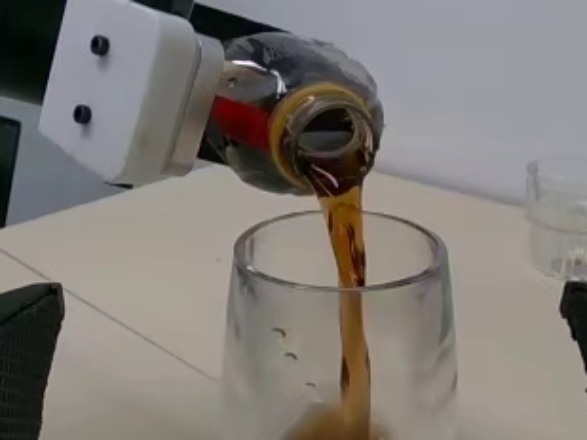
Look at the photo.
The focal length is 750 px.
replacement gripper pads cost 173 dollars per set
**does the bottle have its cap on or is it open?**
the bottle is open, with no cap on it.

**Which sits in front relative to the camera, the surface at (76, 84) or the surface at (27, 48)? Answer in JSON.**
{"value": "surface at (76, 84)"}

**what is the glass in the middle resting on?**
a pale tabletop

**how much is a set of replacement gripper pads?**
173 dollars

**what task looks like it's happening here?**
a dark brown drink is being poured from a bottle into a clear glass.

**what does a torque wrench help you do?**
it helps you tighten a bolt or nut to a specific torque.

